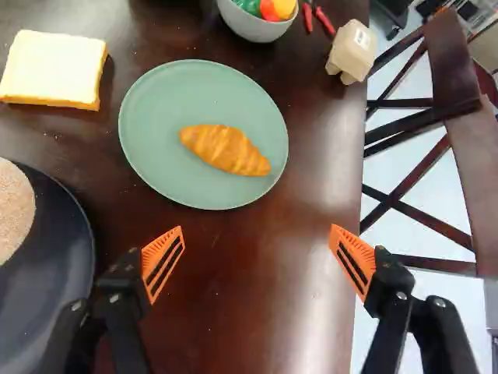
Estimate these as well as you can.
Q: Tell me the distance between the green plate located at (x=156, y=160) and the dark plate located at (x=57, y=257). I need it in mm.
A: Approx. 155 mm
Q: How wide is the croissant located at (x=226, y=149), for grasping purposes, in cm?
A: Approx. 6.4 cm
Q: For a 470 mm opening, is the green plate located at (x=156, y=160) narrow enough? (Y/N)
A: Y
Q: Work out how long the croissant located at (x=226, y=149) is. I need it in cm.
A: Approx. 14.1 cm
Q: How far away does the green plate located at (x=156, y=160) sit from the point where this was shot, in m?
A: Approx. 0.258 m
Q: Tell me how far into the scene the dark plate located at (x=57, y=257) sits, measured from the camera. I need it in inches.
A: Approx. 8.0 in
